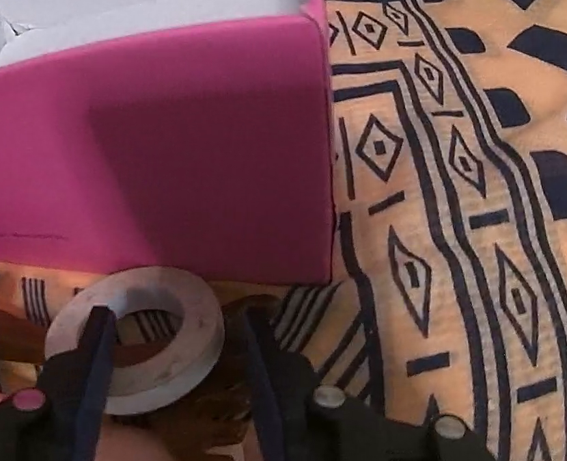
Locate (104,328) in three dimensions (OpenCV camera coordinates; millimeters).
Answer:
(-45, 26, 101)

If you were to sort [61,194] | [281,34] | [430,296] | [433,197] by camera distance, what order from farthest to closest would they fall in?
1. [433,197]
2. [430,296]
3. [61,194]
4. [281,34]

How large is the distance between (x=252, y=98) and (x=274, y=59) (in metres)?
0.011

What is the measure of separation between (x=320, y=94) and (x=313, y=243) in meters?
0.060

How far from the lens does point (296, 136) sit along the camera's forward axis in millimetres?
93

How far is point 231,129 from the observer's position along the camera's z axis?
92 mm

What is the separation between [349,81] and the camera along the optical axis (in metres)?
0.229

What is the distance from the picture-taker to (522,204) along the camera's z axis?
6.34 inches

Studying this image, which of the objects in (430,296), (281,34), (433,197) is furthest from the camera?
(433,197)

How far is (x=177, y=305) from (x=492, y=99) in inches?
7.76

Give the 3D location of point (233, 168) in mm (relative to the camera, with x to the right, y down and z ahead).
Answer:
(-12, -15, 104)

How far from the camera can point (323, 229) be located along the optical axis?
0.126 metres

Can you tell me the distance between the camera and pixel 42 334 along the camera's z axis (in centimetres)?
14.8

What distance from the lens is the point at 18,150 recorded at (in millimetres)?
101

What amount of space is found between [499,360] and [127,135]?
141 millimetres

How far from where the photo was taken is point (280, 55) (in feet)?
0.242

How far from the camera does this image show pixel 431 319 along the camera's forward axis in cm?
14.5

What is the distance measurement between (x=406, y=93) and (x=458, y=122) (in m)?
0.034

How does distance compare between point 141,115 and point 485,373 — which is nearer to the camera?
point 141,115

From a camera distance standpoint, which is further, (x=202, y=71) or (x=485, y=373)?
(x=485, y=373)

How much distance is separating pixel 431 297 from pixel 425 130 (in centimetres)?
8.8

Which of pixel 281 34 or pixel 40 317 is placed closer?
pixel 281 34

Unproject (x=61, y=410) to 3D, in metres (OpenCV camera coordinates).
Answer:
(-0.042, 0.037, 0.070)
